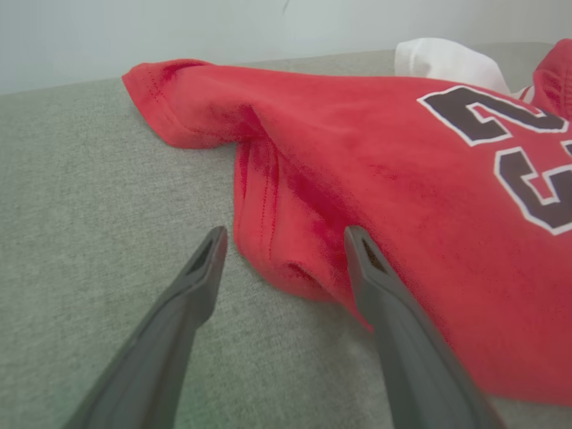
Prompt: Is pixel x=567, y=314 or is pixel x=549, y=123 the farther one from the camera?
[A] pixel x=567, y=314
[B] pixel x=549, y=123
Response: B

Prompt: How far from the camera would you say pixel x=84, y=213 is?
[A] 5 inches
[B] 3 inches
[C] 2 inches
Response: A

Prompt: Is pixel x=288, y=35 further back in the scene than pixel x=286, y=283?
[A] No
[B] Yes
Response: B

